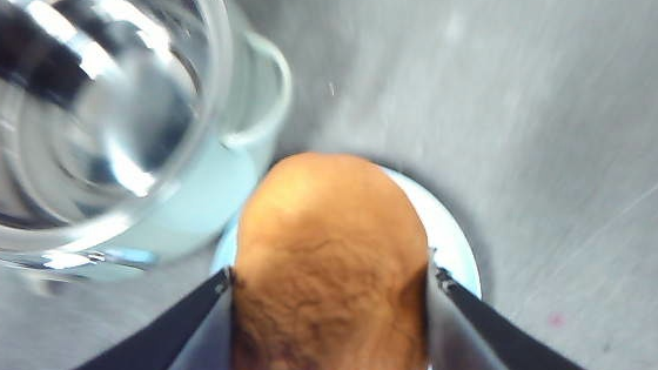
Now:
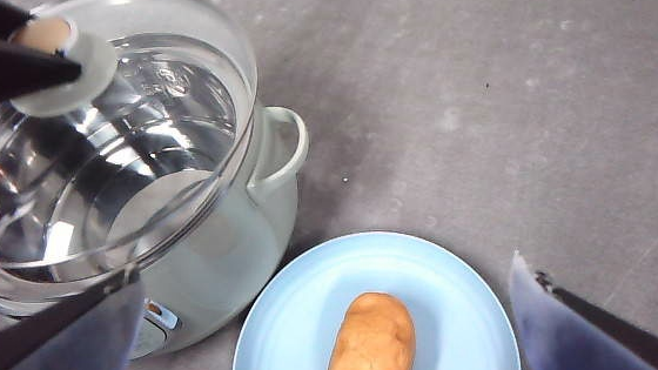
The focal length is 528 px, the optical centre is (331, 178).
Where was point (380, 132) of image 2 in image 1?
[375, 32]
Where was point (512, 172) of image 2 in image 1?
[512, 101]
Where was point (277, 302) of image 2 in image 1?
hidden
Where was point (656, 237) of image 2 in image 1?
[639, 194]
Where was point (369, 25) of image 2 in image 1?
out of view
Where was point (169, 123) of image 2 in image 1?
[134, 10]
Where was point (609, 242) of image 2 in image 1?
[592, 193]
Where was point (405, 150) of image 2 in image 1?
[401, 60]
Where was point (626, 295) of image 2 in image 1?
[595, 250]
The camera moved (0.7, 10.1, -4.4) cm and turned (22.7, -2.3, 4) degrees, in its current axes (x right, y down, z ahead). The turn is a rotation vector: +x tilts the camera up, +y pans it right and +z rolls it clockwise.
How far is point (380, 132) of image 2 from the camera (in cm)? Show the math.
In image 1: (375, 32)
Lens distortion: small
Without the rotation = (375, 32) rotated by (-22.7, 2.3, -4) degrees = (392, 241)
Shift in y = 241 - 132 = 109 px
Pixels from centre = 241 - 178 = 63 px
Depth = (focal length × move down - pixels from centre × move ahead) / shift = (528 × 10.1 - 63 × (-4.4)) / 109 = (5332.8 - (-277.2)) / 109 = 5610 / 109 = 51.5 cm
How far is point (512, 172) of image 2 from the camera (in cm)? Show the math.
In image 1: (512, 101)
Lens distortion: small
Without the rotation = (512, 101) rotated by (-22.7, 2.3, -4) degrees = (541, 300)
Shift in y = 300 - 172 = 128 px
Pixels from centre = 300 - 178 = 122 px
Depth = (focal length × move down - pixels from centre × move ahead) / shift = (528 × 10.1 - 122 × (-4.4)) / 128 = (5332.8 - (-536.8)) / 128 = 5869.6 / 128 = 45.9 cm
